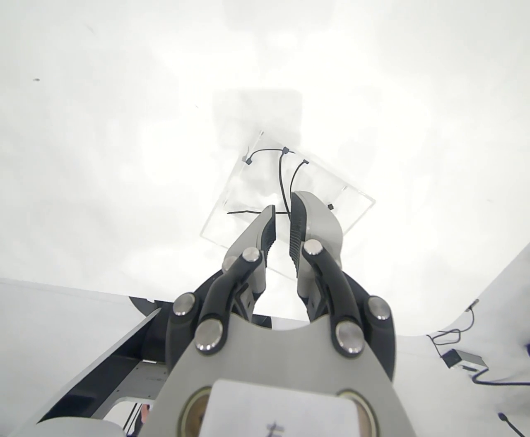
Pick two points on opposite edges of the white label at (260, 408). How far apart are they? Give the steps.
Real size ≈ 3.5 cm
Edges: (207, 408), (356, 408)
Apparent size = 356 - 207 = 149 px
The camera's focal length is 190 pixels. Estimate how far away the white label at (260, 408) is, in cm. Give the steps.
Distance from the camera = focal length × real size / apparent size = 190 × 3.5 / 149 = 4.5 cm
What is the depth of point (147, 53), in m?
0.128
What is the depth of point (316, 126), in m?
0.146
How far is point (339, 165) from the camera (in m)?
0.160
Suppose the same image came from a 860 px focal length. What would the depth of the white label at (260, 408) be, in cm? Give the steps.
Distance from the camera = focal length × real size / apparent size = 860 × 3.5 / 149 = 20.2 cm
